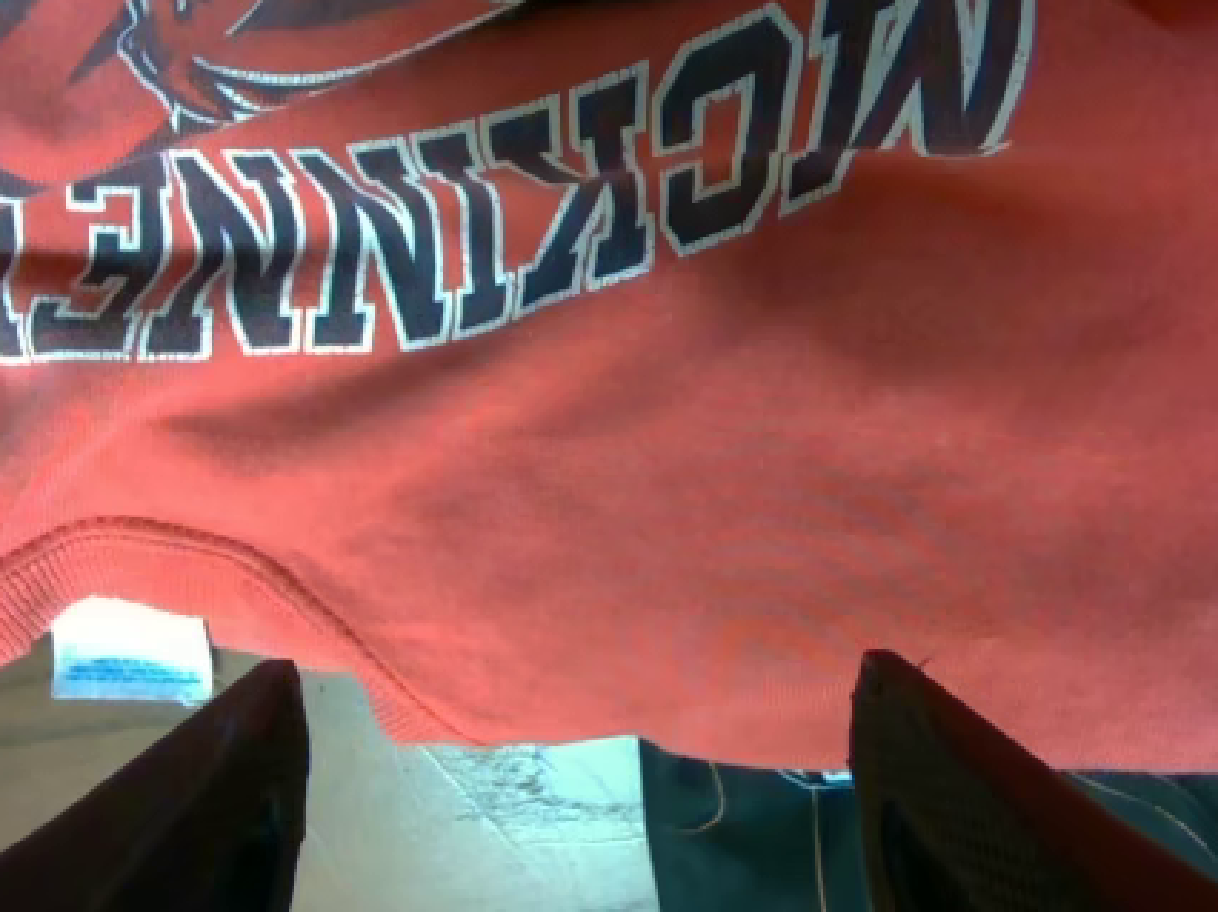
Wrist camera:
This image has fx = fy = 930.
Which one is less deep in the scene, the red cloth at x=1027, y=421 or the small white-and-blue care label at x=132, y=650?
The red cloth
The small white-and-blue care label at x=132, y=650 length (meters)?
0.034 meters
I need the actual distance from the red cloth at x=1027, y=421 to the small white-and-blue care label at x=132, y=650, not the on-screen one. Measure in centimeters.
18.0 centimeters
